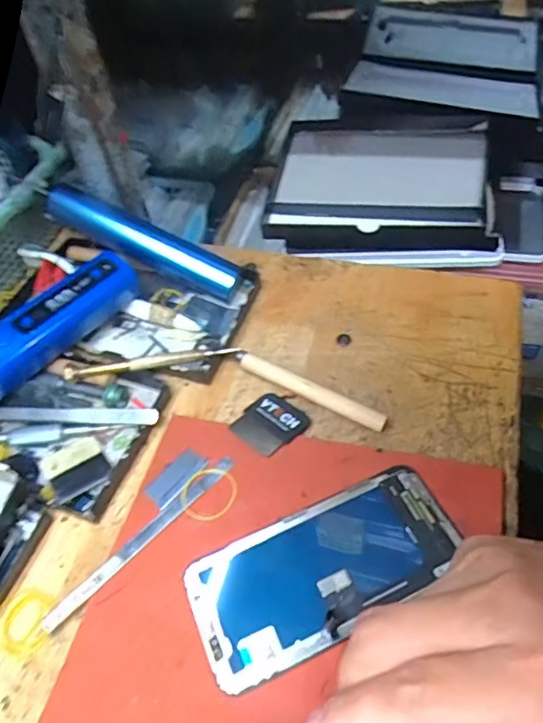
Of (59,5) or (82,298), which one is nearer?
(59,5)

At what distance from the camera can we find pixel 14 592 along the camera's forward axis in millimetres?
301

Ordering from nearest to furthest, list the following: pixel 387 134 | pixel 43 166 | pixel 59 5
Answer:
pixel 59 5 < pixel 43 166 < pixel 387 134

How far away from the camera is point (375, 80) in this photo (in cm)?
51.0

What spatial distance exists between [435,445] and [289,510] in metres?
0.097

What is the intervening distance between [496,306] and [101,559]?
31.1cm

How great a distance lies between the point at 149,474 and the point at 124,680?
11.0cm

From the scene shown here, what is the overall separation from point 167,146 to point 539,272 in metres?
0.472

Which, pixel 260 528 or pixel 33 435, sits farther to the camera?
pixel 33 435

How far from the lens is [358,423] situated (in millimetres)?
345

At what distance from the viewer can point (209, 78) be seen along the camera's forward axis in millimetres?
742

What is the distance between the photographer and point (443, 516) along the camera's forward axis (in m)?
0.299

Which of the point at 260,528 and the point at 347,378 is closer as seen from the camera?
the point at 260,528

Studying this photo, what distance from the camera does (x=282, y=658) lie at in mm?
264

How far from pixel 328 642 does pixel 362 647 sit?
7.4 centimetres

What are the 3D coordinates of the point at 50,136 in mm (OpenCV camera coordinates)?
(-151, -154, 380)

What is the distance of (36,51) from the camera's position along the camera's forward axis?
33.8 cm

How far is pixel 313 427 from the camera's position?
35.3cm

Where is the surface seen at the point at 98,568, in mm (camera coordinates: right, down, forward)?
(-94, 112, 300)

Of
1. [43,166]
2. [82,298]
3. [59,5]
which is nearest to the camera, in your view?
[59,5]

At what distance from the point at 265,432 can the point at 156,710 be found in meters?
0.154

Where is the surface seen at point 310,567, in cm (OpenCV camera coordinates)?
(2.1, 10.8, 28.9)

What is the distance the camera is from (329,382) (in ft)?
1.214
